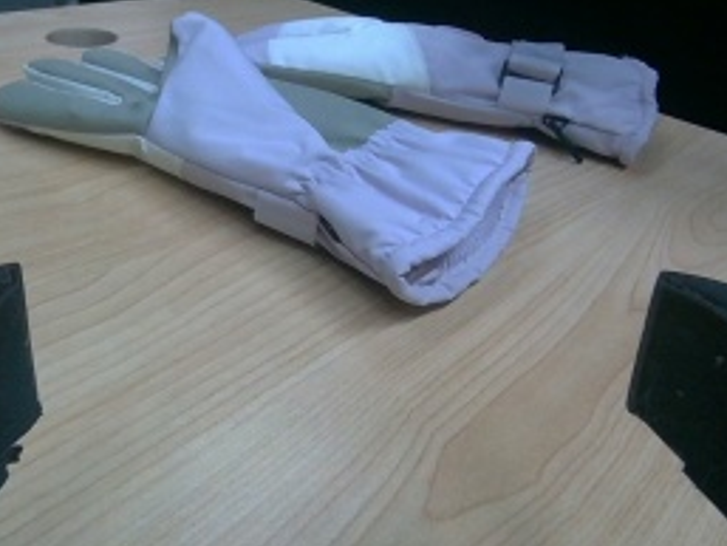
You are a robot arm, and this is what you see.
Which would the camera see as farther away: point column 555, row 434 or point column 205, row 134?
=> Point column 205, row 134
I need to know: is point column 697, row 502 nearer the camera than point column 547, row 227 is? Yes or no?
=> Yes
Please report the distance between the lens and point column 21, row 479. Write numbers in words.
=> One hundred thirty-six millimetres
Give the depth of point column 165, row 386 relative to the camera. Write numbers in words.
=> One hundred sixty-eight millimetres
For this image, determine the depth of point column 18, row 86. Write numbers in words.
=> Two hundred seventy-three millimetres
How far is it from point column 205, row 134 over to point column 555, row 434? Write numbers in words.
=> One hundred sixty-six millimetres
